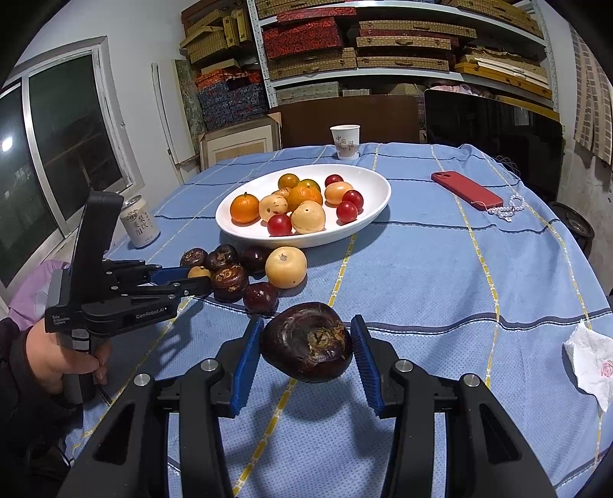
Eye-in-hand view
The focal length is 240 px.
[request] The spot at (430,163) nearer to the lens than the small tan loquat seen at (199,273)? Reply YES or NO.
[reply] NO
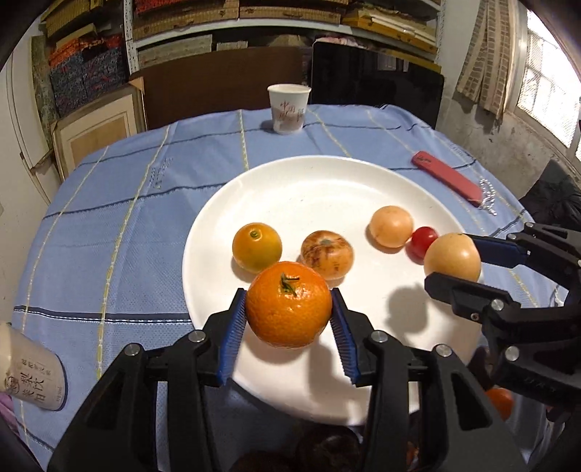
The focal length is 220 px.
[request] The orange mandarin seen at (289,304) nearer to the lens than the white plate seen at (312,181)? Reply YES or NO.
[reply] YES
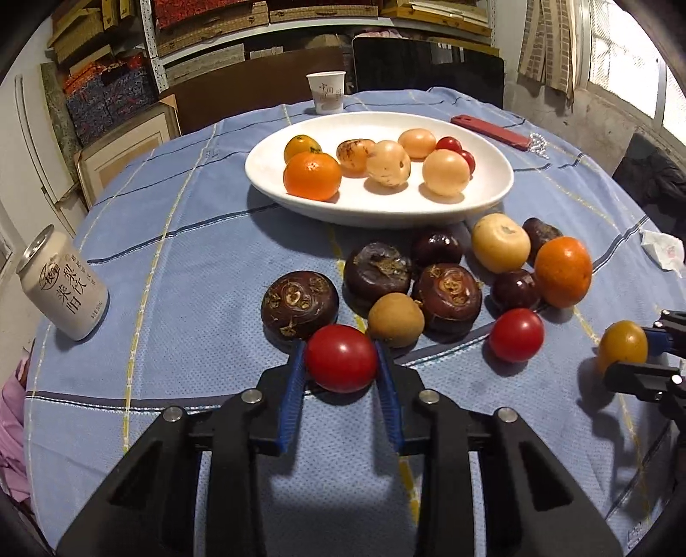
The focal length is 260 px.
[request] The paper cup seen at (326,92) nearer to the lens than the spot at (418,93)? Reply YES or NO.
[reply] YES
